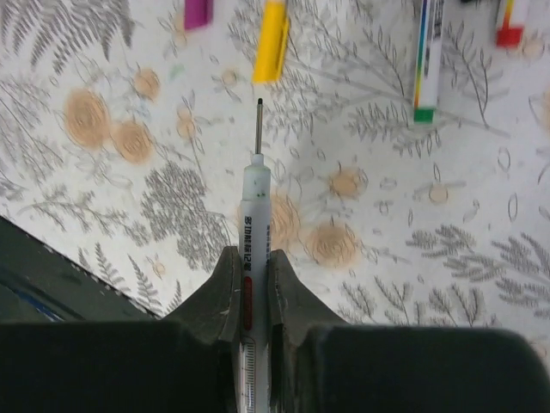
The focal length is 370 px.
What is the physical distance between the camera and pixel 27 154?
0.278 metres

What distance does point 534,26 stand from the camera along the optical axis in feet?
0.555

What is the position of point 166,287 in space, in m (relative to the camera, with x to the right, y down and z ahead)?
(-0.079, 0.059, 0.267)

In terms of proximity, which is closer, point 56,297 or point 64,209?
point 64,209

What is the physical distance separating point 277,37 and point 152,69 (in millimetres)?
85

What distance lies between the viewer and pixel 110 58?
0.236 m

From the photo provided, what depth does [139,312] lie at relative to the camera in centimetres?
28.0

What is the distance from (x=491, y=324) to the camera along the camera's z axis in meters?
0.205

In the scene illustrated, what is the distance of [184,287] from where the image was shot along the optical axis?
0.859ft

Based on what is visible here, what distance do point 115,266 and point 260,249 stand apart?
194mm

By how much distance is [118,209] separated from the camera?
0.263 metres

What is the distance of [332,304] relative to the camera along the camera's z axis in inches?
9.07

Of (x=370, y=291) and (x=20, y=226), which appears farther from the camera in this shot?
(x=20, y=226)

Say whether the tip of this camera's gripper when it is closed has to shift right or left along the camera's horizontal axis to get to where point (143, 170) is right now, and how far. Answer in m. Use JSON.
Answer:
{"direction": "left", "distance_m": 0.082}

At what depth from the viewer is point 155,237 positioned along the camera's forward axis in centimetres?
25.9

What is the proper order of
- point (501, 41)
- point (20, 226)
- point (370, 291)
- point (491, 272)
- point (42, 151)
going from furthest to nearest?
point (20, 226) > point (42, 151) > point (370, 291) > point (491, 272) > point (501, 41)

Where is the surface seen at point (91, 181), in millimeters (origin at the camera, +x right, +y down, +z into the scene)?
(-134, -18, 265)

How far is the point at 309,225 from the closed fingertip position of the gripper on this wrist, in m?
0.079

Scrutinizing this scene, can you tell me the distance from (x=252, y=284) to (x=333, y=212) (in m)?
0.117

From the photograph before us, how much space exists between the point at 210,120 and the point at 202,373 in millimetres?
200

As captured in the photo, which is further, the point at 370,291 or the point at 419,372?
the point at 370,291

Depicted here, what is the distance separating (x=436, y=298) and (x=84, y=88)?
0.851 ft

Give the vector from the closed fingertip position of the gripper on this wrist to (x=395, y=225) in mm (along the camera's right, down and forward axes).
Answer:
(73, -9, 59)

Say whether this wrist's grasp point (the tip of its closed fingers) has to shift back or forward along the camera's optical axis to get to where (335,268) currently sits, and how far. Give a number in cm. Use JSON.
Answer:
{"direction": "forward", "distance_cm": 7.5}

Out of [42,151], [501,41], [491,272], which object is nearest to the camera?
[501,41]

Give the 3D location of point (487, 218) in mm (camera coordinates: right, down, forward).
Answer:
(108, 6, 193)

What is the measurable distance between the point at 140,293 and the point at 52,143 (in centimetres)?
12.9
